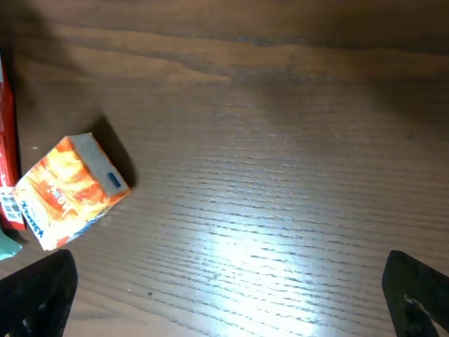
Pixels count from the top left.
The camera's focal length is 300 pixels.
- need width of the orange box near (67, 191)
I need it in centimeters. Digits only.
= 7
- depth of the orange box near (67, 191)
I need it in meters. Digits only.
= 0.19
